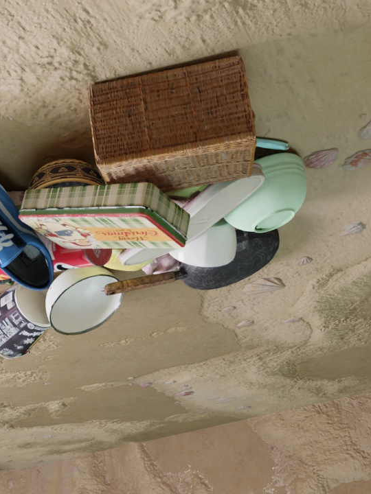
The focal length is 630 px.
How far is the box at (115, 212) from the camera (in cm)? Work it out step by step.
Edges: (19, 215), (190, 216)
Physical size: about 22.0 cm
Size in the image = sqrt((190 - 19)^2 + (216 - 215)^2) = 171 px
Distance = focal length * physical size / size in the image = 630 * 22.0 / 171 = 81.1 cm
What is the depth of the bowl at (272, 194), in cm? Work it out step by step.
Edges: (294, 153), (250, 232)
Physical size: about 13.7 cm
Size in the image = sqrt((294 - 250)^2 + (232 - 153)^2) = 90 px
Distance = focal length * physical size / size in the image = 630 * 13.7 / 90 = 95.9 cm
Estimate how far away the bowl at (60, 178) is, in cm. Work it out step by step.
Edges: (26, 191), (104, 183)
Physical size: about 11.1 cm
Size in the image = sqrt((104 - 26)^2 + (191 - 183)^2) = 78 px
Distance = focal length * physical size / size in the image = 630 * 11.1 / 78 = 89.7 cm
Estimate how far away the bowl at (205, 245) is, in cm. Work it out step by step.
Edges: (180, 262), (234, 228)
Physical size: about 10.5 cm
Size in the image = sqrt((234 - 180)^2 + (262 - 228)^2) = 64 px
Distance = focal length * physical size / size in the image = 630 * 10.5 / 64 = 103.4 cm
